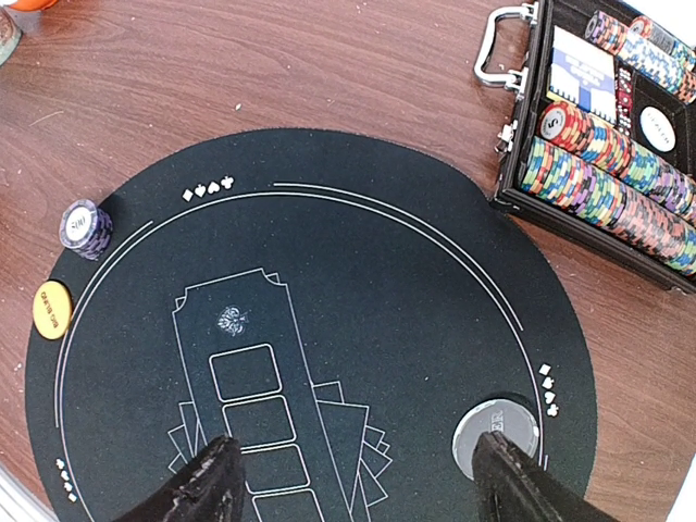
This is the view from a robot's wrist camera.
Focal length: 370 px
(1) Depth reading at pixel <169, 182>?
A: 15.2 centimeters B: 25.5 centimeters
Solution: B
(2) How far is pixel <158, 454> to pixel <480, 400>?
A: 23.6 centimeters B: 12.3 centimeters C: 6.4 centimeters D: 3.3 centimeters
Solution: A
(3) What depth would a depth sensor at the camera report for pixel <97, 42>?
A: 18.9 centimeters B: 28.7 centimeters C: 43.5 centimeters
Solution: B
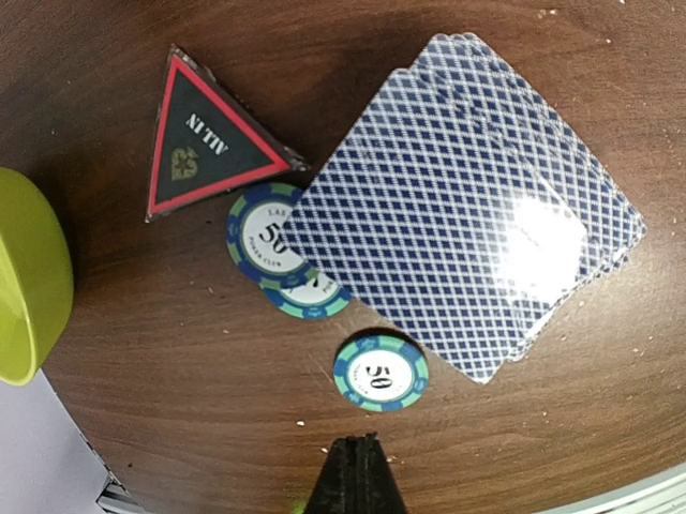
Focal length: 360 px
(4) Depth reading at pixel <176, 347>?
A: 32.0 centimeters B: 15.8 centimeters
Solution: B
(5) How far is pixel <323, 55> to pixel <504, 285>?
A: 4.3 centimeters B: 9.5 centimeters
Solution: B
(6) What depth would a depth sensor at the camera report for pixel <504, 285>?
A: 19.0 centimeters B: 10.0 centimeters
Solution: B
